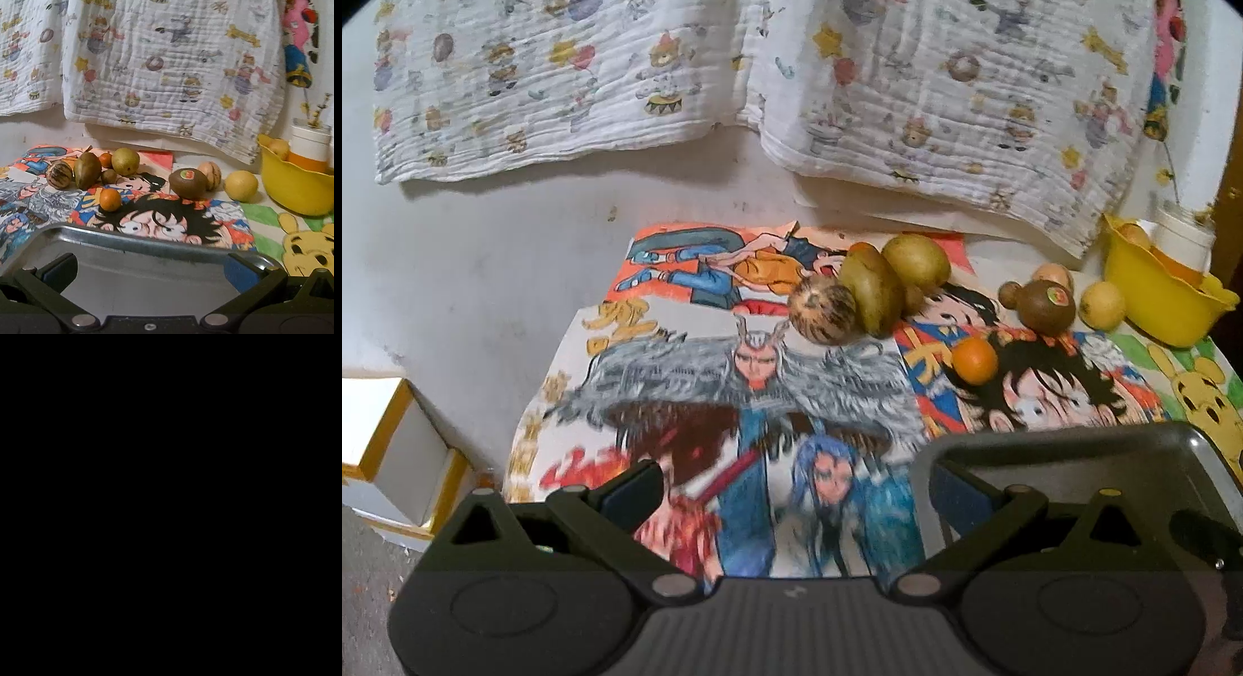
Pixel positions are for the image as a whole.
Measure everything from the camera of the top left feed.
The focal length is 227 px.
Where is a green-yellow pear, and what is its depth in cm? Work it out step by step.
Location: (126, 161)
Endpoints: (125, 147), (125, 176)
Span in pixels = 176 − 147 = 29 px
Real span ≈ 5.6 cm
Depth = focal length × real span ÷ span in pixels = 227 × 5.6 ÷ 29 = 43.8 cm
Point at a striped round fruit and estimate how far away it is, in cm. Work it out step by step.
Location: (59, 174)
Endpoints: (53, 187), (66, 162)
Span in pixels = √((66 − 53)² + (187 − 162)²) = 28 px
Real span ≈ 4.7 cm
Depth = focal length × real span ÷ span in pixels = 227 × 4.7 ÷ 28 = 38.1 cm
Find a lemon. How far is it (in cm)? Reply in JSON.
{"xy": [240, 185], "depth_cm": 36.4}
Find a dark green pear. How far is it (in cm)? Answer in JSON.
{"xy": [86, 169], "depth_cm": 37.7}
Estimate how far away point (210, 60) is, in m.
0.373
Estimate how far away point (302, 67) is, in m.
0.349
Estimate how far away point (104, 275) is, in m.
0.228
